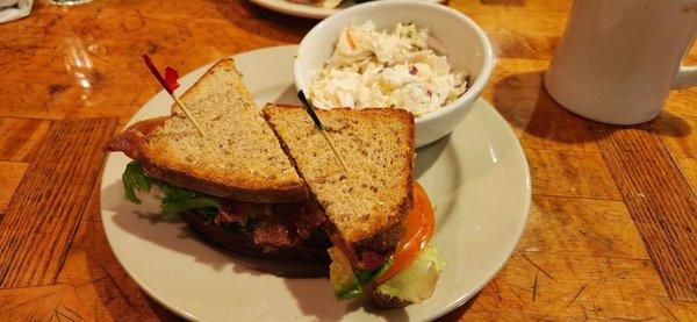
**Question:** Tell me how far into the scene the tomato slice @ (412,233) sits, measured from the camera. In mm, please. Roughly is fine. Number only.
**Answer:** 389

**Question:** Checking: how far is the toasted bread slice @ (223,145) from my camera right now in mm? Roughly is fine. Number only.
**Answer:** 421

